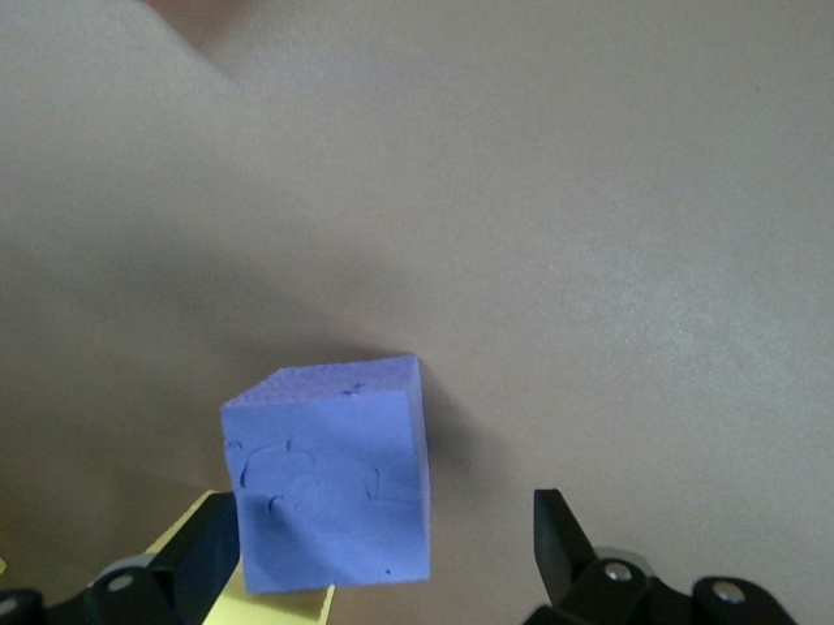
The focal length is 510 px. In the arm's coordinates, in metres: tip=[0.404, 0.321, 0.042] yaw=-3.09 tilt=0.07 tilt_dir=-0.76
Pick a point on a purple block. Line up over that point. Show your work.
Purple block: at (331, 482)
Going straight down, the gripper lands at: (386, 498)
Offset right in the picture ≈ -0.016 m
Offset up in the picture ≈ 0.010 m
Picture right, in the arm's axes = (cos(yaw), sin(yaw)) = (cos(-3.09), sin(-3.09)) = (-0.999, -0.052)
Picture up, in the arm's axes = (-sin(yaw), cos(yaw)) = (0.052, -0.999)
Move = offset right * picture right + offset up * picture up = -0.016 * (-0.999, -0.052) + 0.010 * (0.052, -0.999) = (0.017, -0.009) m
Goal = tip + move = (0.404, 0.321) + (0.017, -0.009) = (0.421, 0.312) m
Distance to move = sqrt(0.017^2 + (-0.009)^2) = 0.019 m
Lined up already (within 0.02 m)? 0.019 < 0.02, so yes
